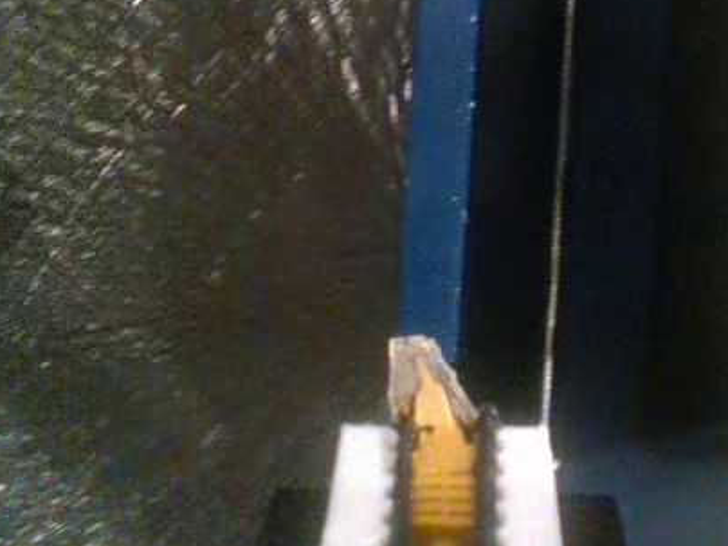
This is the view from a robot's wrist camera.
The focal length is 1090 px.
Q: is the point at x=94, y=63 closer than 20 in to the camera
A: yes
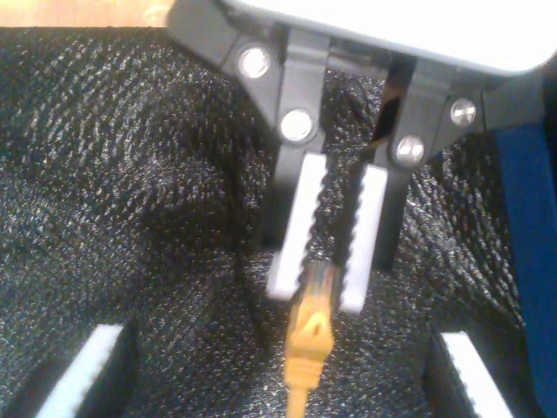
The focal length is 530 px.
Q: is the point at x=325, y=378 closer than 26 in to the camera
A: yes
